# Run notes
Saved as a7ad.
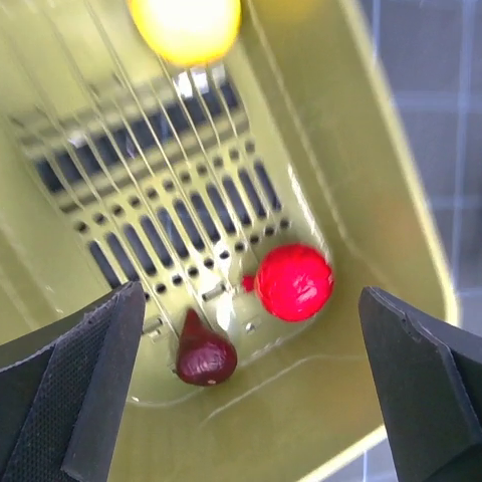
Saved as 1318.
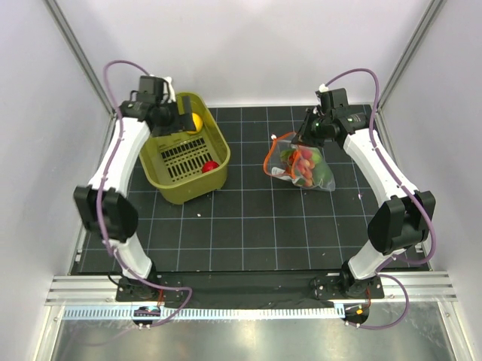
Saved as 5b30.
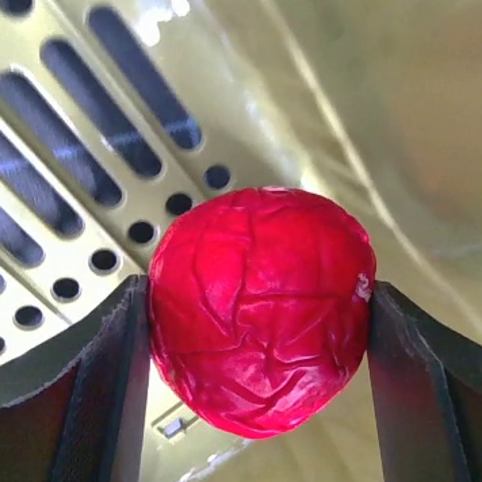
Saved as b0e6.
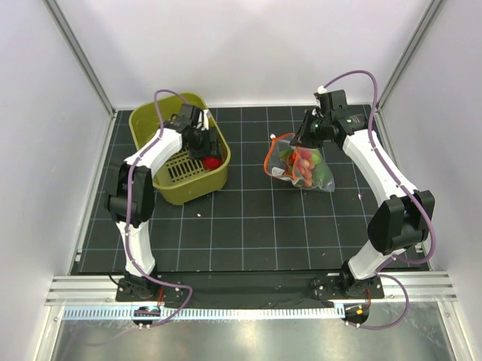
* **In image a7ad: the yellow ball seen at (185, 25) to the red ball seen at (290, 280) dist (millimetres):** 200
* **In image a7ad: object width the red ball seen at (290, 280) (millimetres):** 65
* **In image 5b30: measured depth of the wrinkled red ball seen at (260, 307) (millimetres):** 122
